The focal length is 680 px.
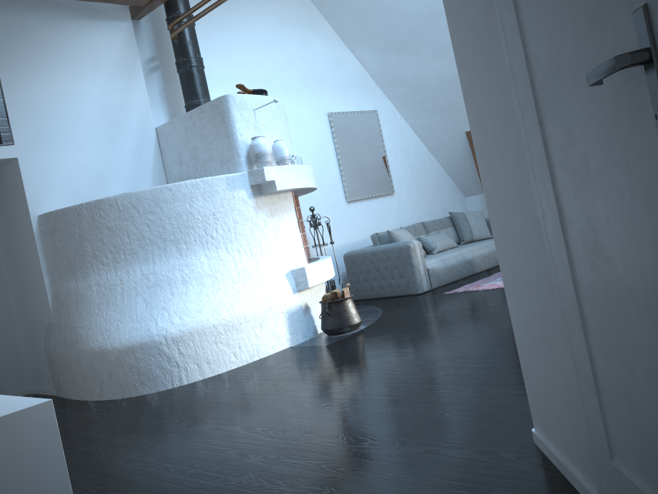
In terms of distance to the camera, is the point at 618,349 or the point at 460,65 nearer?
the point at 618,349

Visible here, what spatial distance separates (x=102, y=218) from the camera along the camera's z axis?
567 cm

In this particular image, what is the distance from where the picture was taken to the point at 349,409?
3618 mm

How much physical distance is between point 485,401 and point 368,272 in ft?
16.2

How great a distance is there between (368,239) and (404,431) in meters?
6.11

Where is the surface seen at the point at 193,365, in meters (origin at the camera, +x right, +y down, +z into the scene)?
(-1.06, 0.93, 5.36)

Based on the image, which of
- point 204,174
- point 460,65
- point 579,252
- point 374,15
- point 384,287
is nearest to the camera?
point 579,252

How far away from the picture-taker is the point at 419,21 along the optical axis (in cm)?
849

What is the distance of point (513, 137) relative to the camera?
6.63 ft

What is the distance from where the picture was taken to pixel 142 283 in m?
5.57

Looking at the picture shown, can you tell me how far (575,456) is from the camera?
83.2 inches

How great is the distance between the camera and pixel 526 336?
7.89ft

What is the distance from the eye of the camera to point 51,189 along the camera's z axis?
606cm

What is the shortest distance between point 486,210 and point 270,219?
5.31 meters

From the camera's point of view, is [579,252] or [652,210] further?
[579,252]

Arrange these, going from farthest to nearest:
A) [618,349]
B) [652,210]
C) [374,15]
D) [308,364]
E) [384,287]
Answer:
[374,15]
[384,287]
[308,364]
[618,349]
[652,210]

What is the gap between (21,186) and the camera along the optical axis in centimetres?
594

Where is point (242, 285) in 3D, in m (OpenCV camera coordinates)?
(-0.73, 0.33, 5.79)

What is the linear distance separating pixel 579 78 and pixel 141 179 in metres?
5.79

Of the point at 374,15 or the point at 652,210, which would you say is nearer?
the point at 652,210

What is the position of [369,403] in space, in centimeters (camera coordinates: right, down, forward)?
(21, 83, 365)

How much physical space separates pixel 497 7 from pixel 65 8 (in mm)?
5607

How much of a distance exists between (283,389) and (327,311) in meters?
1.75
